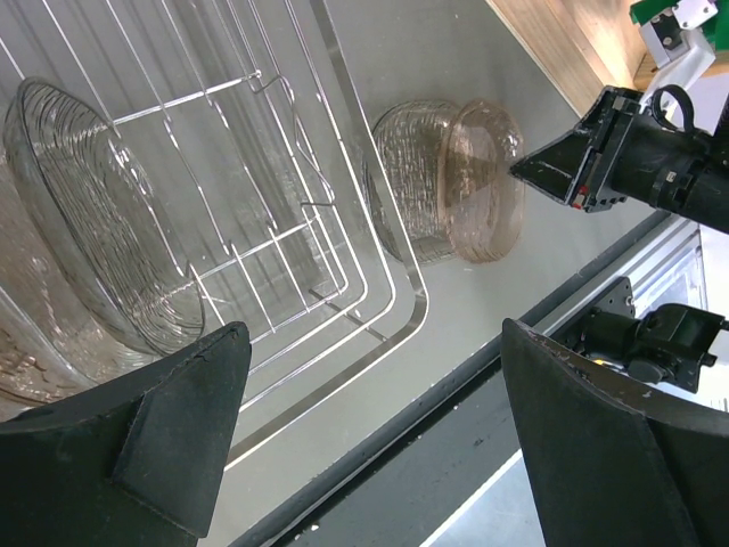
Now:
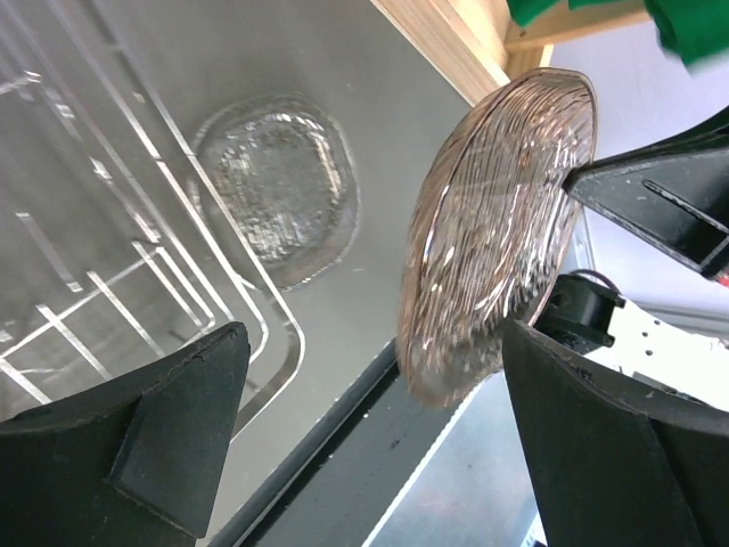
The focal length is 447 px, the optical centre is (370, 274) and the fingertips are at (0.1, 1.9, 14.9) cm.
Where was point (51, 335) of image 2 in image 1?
[229, 272]
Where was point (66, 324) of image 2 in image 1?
[243, 264]
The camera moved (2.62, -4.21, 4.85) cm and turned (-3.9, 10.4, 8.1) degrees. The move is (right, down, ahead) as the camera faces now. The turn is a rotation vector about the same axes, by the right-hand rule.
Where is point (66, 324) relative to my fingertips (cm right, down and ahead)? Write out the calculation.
Match in image 1: (243, 264)
Lens distortion: small
Without the rotation = (243, 264) rotated by (3.9, -10.4, -8.1) degrees = (147, 257)
Parallax in x = 147 − 66 = 81 px
Pixels from centre = 147 − 370 = -223 px
Depth = (focal length × move right − pixels from centre × move ahead) / parallax = (447 × 2.62 − (-223) × 4.85) / 81 = (1171.14 − (-1081.55)) / 81 = 2252.69 / 81 = 27.8 cm
Right of the camera ≈ -19.2 cm
Down from the camera ≈ 3.2 cm
Offset = (right, down, depth) − fingertips = (-19.2, 3.2, 27.8) − (0.1, 1.9, 14.9) = (-19.3, 1.3, 12.9) cm
Would the fingertips close on that exact spot? no
